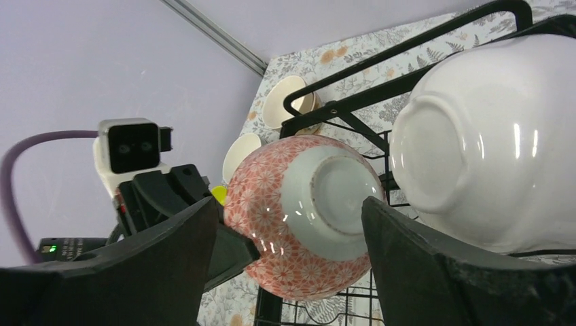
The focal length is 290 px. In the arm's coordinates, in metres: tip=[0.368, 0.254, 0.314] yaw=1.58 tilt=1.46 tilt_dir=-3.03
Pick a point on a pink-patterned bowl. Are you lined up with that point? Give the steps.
Pink-patterned bowl: at (306, 214)
Spot straight below the gripper: (301, 208)
Error right in the image ≈ 0.000 m
Error up in the image ≈ -0.003 m
Image right, in the arm's axes = (cos(yaw), sin(yaw)) = (cos(1.58), sin(1.58)) = (-0.009, 1.000)
Image up, in the arm's axes = (-sin(yaw), cos(yaw)) = (-1.000, -0.009)
Move = error right · image right + error up · image up = 0.000 · (-0.009, 1.000) + (-0.003) · (-1.000, -0.009) = (0.003, 0.000) m
Goal = tip + move = (0.368, 0.254) + (0.003, 0.000) = (0.371, 0.254) m
Length of the move = √(0.003² + 0.000²) = 0.003 m
Lined up (within 0.02 m)? 0.003 < 0.02, so yes
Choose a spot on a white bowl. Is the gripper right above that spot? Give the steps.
White bowl: at (486, 142)
Spot straight below the gripper: (301, 208)
Error right in the image ≈ 0.086 m
Error up in the image ≈ 0.005 m
Image right, in the arm's axes = (cos(yaw), sin(yaw)) = (cos(1.58), sin(1.58)) = (-0.009, 1.000)
Image up, in the arm's axes = (-sin(yaw), cos(yaw)) = (-1.000, -0.009)
Move = error right · image right + error up · image up = 0.086 · (-0.009, 1.000) + 0.005 · (-1.000, -0.009) = (-0.006, 0.086) m
Goal = tip + move = (0.368, 0.254) + (-0.006, 0.086) = (0.362, 0.340) m
Length of the move = √((-0.006)² + 0.086²) = 0.086 m
Lined up (within 0.02 m)? 0.086 ≥ 0.02, so no
